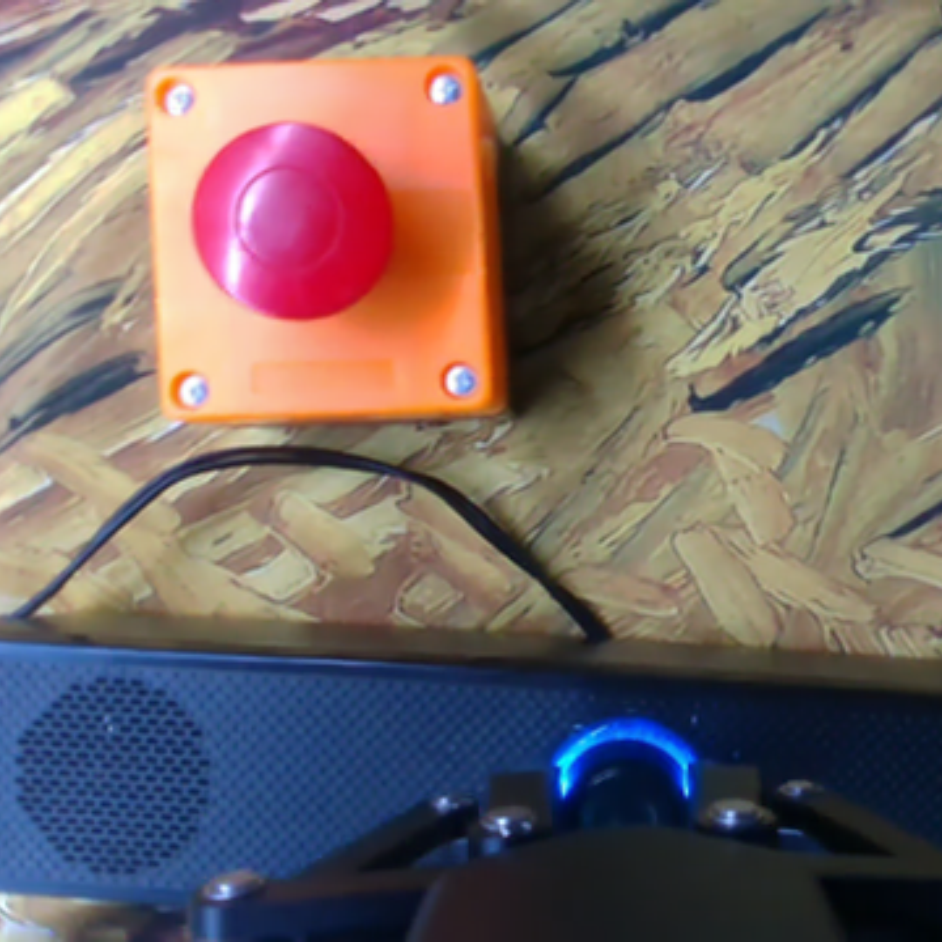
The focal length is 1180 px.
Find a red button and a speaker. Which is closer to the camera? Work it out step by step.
Red button: at (289, 194), depth ≈ 23.4 cm
Speaker: at (168, 749), depth ≈ 26.8 cm
Comparison: 23.4 < 26.8
Answer: red button
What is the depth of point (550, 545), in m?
0.322
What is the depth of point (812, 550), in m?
0.322
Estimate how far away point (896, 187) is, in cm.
32.3
